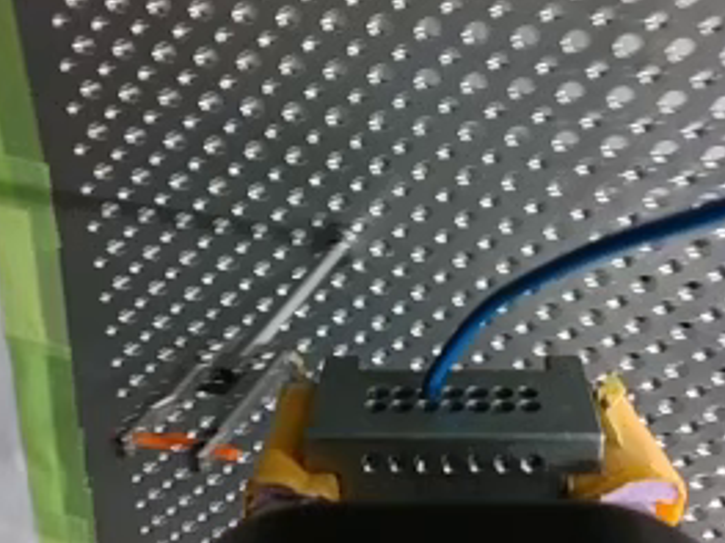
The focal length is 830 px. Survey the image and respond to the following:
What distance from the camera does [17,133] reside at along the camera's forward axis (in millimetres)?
426

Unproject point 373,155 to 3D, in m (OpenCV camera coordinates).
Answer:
(0.005, -0.051, 0.370)

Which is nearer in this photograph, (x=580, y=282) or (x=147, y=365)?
(x=580, y=282)

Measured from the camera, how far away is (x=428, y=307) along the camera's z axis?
0.393 metres

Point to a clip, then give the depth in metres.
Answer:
[213, 387], 0.294 metres

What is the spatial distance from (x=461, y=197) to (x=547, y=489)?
0.857ft

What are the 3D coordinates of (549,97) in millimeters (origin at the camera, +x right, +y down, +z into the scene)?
(76, -71, 335)

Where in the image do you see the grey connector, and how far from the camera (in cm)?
(456, 417), 11.5 cm

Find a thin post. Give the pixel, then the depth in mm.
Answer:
[293,304], 334 mm

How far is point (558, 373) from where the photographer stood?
12.4cm

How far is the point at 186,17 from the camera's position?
1.221 feet

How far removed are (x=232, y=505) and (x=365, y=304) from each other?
0.166 m

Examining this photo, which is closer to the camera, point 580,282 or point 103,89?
point 580,282

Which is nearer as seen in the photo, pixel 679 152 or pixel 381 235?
pixel 679 152

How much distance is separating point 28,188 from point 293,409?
1.163ft

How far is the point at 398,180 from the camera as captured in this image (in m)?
0.371

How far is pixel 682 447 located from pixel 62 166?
0.330 metres

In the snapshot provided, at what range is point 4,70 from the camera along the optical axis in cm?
41.3

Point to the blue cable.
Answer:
[679,219]

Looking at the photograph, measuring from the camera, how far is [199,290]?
0.435 meters

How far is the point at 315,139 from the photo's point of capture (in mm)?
378
